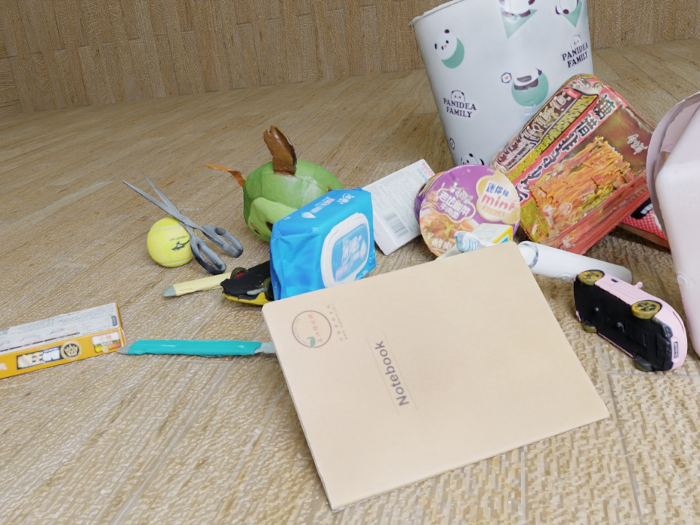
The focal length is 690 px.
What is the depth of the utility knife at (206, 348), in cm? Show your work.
Edge pixels: (121, 348), (274, 348)
Actual span across the line of sight ≈ 14.3 cm
Apparent span = 274 - 121 = 153 px
Distance from the camera = focal length * actual span / apparent span = 690 * 14.3 / 153 = 64.5 cm
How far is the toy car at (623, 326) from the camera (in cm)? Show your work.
Edge pixels: (575, 279), (685, 359)
Actual span across the line of sight ≈ 10.9 cm
Apparent span = sqrt((685 - 575)^2 + (359 - 279)^2) = 136 px
Distance from the camera = focal length * actual span / apparent span = 690 * 10.9 / 136 = 55.3 cm
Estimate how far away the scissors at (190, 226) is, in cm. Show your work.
Edge pixels: (127, 182), (219, 273)
Actual span across the line of sight ≈ 16.3 cm
Apparent span = sqrt((219 - 127)^2 + (273 - 182)^2) = 129 px
Distance from the camera = focal length * actual span / apparent span = 690 * 16.3 / 129 = 87.2 cm
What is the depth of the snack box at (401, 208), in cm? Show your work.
Edge pixels: (424, 159), (385, 254)
Actual span across the line of sight ≈ 13.0 cm
Apparent span = sqrt((424 - 385)^2 + (254 - 159)^2) = 103 px
Distance from the camera = focal length * actual span / apparent span = 690 * 13.0 / 103 = 87.1 cm
